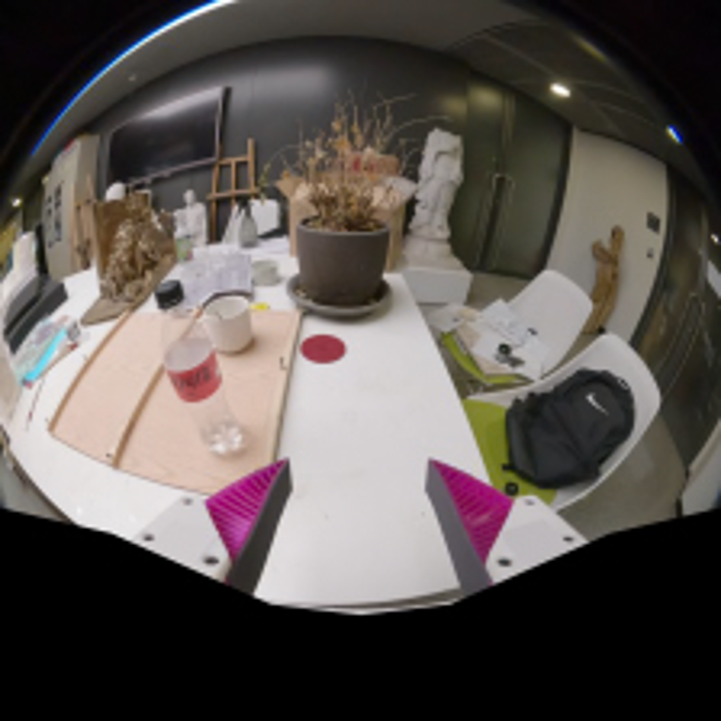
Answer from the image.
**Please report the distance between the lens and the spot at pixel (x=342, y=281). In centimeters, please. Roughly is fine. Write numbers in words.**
Sixty centimetres

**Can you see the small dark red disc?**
Yes

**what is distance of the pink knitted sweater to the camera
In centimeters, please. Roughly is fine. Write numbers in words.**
Pink knitted sweater not visible

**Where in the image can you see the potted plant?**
(x=342, y=233)

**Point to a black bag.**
(x=574, y=429)

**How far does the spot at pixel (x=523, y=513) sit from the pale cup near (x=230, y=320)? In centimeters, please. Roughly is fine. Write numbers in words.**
Fifty centimetres

